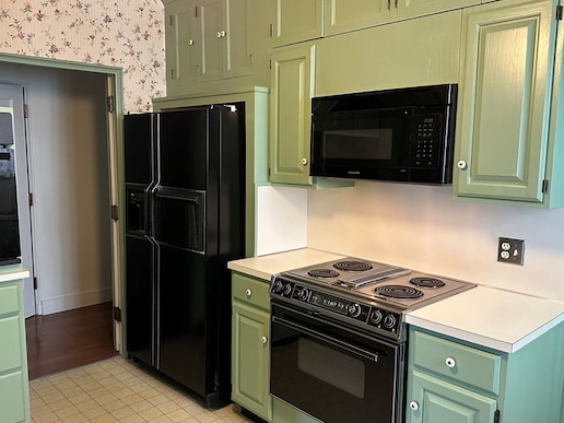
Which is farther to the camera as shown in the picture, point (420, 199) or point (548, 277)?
point (420, 199)

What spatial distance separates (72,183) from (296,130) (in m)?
2.95

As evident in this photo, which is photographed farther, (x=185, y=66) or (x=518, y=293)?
(x=185, y=66)

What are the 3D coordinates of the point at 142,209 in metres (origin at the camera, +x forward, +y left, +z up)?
(3.26, 0.94, 0.01)

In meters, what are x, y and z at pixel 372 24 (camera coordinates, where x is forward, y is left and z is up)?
(2.30, -0.43, 0.89)

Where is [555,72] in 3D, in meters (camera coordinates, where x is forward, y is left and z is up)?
(1.73, -0.98, 0.50)

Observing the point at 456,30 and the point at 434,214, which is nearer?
the point at 456,30

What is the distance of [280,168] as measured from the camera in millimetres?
2800

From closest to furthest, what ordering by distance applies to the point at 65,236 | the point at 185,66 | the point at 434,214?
the point at 434,214 → the point at 185,66 → the point at 65,236

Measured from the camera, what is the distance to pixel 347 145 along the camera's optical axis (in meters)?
2.41

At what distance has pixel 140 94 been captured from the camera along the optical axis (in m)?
3.66

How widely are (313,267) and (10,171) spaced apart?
1668mm

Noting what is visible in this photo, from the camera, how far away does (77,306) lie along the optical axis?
4808 mm

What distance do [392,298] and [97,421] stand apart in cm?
192

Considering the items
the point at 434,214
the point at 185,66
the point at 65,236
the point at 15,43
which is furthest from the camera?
the point at 65,236

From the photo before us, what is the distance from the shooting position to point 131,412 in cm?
290

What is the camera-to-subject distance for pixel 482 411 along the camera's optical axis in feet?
5.68

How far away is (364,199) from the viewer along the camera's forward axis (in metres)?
2.78

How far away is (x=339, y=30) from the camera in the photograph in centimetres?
246

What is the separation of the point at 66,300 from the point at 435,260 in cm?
374

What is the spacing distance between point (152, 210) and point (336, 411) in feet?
5.64

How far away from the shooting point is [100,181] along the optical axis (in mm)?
4894

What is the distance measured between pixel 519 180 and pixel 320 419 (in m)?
1.39
